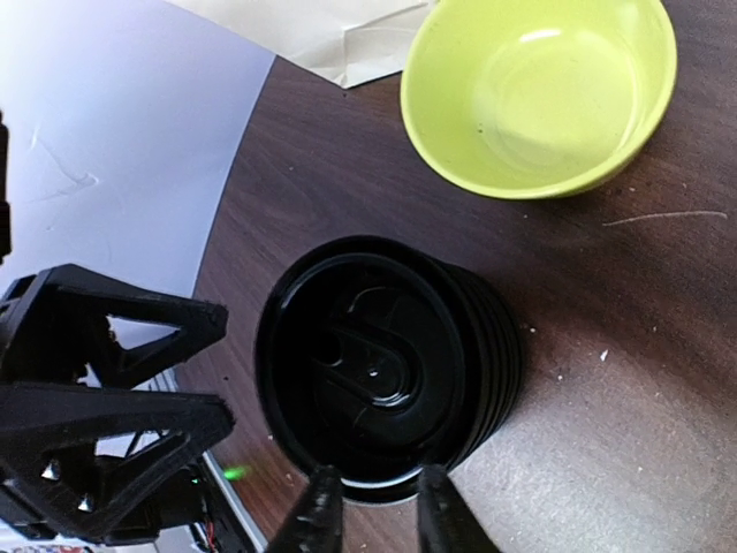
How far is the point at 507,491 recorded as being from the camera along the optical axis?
15.9 cm

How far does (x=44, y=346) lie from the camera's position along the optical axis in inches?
4.48

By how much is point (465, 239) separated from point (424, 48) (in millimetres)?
94

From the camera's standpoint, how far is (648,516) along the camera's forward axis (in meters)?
0.113

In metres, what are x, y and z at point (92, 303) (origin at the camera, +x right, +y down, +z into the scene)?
(-0.117, 0.013, 0.133)

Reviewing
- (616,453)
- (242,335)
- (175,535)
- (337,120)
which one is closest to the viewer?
(616,453)

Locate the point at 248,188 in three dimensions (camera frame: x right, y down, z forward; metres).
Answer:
(-0.116, -0.078, 0.343)

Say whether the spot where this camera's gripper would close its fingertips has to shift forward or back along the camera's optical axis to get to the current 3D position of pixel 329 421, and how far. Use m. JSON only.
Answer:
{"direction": "forward", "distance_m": 0.054}

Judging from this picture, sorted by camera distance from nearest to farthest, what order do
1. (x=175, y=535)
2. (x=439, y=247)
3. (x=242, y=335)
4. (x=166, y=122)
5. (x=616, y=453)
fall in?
(x=616, y=453) < (x=439, y=247) < (x=242, y=335) < (x=166, y=122) < (x=175, y=535)

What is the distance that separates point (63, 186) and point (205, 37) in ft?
0.719

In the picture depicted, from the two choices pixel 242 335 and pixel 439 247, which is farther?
pixel 242 335

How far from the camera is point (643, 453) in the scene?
0.121 meters

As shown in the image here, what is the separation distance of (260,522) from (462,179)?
0.326m

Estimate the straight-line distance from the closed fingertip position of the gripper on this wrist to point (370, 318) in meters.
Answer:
0.063

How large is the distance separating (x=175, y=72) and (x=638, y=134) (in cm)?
41.6

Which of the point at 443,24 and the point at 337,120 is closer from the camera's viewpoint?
the point at 443,24

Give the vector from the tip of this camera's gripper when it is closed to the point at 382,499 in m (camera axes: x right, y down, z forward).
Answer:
(0.001, 0.020, 0.022)

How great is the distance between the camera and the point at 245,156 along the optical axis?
356 mm

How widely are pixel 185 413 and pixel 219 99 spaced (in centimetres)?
38.5

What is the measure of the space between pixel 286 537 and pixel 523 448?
0.433ft

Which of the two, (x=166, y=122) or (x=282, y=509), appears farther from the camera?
(x=166, y=122)

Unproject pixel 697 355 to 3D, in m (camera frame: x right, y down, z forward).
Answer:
(0.125, 0.032, 0.113)

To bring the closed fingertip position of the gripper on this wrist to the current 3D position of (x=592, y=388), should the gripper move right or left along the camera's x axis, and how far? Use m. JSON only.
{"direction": "right", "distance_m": 0.089}

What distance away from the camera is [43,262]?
33.0 cm

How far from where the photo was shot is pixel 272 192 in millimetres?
314

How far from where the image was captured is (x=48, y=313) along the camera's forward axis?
12.1 centimetres

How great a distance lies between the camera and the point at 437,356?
12.4 cm
